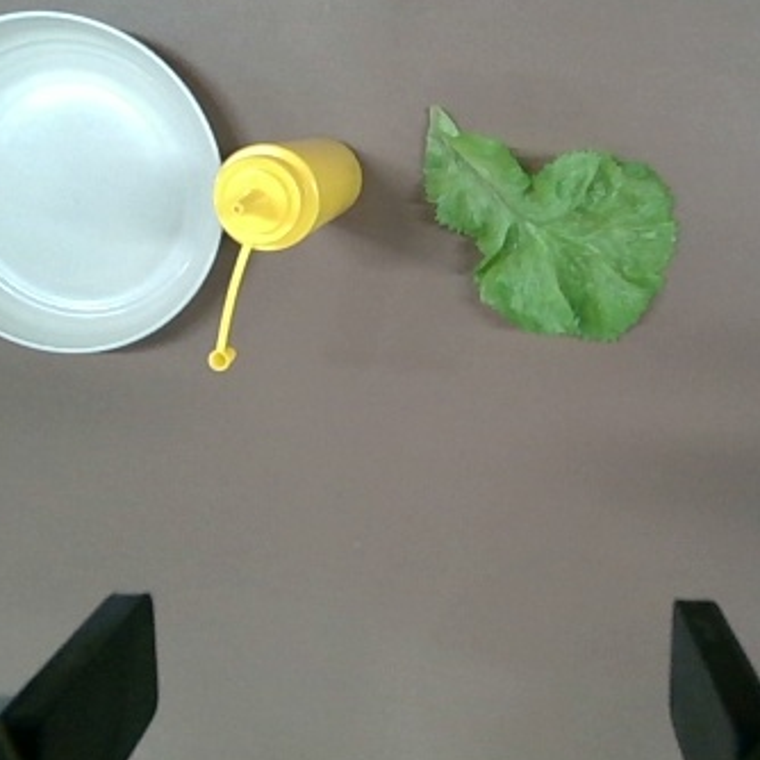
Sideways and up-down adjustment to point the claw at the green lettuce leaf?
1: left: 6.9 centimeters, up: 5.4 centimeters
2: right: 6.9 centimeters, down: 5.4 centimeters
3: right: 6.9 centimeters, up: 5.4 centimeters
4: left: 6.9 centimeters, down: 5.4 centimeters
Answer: 3
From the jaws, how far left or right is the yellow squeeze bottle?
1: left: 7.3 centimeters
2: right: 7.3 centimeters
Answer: 1
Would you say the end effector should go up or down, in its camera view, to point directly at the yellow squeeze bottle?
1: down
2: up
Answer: 2
